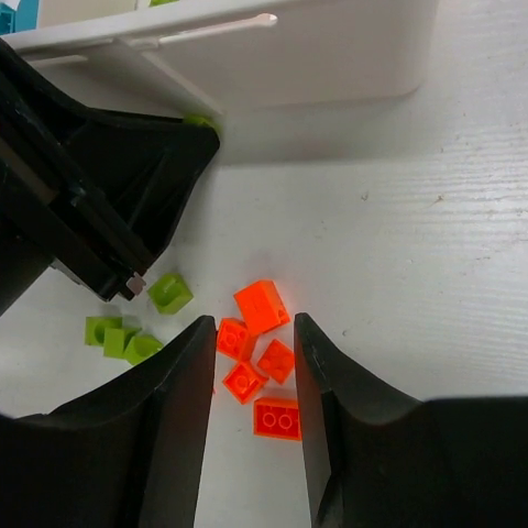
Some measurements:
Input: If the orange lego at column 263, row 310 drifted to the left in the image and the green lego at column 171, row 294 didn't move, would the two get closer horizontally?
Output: yes
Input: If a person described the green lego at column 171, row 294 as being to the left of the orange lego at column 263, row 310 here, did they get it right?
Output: yes
